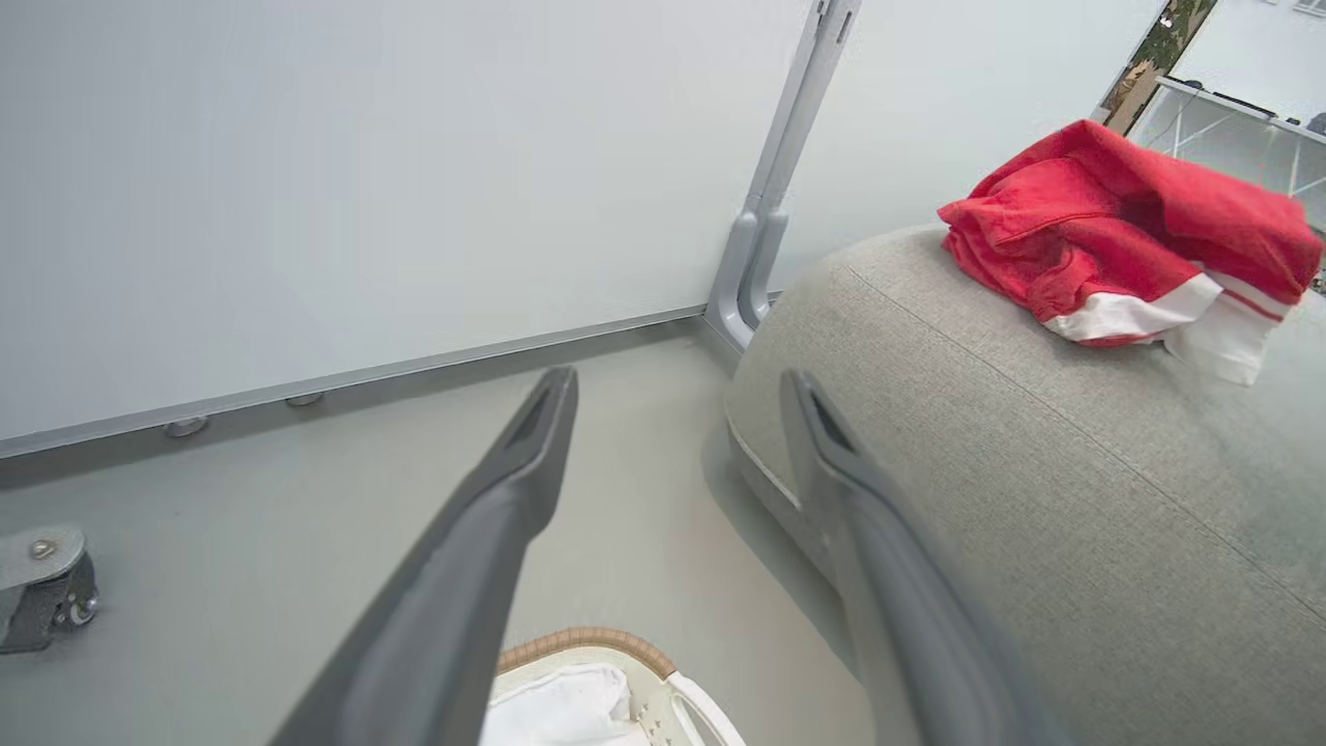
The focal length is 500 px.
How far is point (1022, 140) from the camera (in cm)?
104.2
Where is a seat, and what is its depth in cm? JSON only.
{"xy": [1037, 486], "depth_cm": 32.7}
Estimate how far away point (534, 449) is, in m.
0.079
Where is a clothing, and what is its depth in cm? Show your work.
Pixel: (1129, 234)
Edge pixels: (1088, 345), (1161, 154)
Span in the image = √((1161 - 1088)² + (345 - 154)²) = 204 px
True span ≈ 14.0 cm
Distance from the camera = focal length × true span / span in the image = 500 × 14.0 / 204 = 34.3 cm
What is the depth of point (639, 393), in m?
0.719
